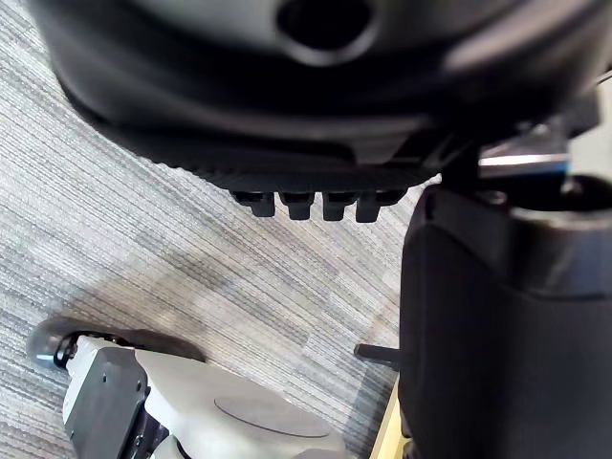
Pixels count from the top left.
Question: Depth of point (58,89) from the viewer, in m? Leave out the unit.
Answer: 0.346

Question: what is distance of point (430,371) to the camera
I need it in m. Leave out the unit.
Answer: 0.063

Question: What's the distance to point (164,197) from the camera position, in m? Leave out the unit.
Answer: 0.387

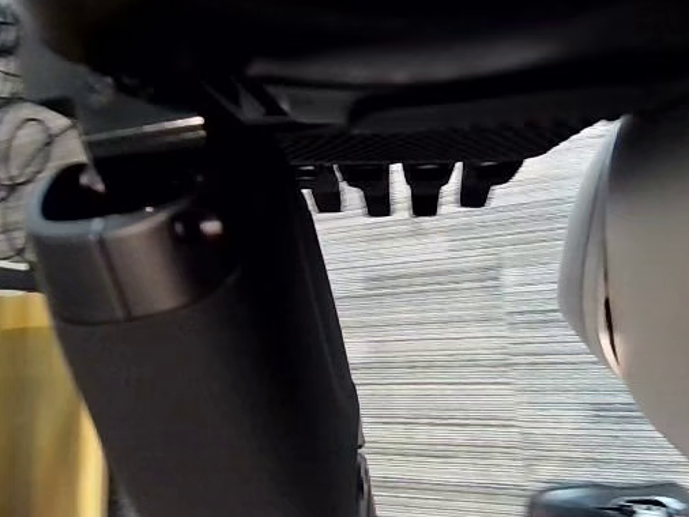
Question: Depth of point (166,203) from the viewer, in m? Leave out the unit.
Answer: 0.050

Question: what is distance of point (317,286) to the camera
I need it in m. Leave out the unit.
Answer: 0.070

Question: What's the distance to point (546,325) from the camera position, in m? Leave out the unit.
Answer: 0.522

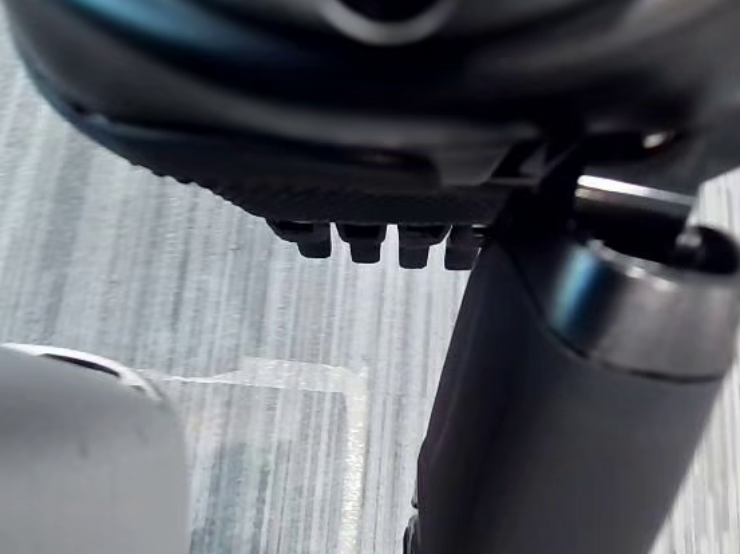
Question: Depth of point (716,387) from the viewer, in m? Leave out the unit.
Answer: 0.048

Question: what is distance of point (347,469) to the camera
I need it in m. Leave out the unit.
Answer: 0.569

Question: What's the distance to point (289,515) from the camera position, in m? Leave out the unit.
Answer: 0.529

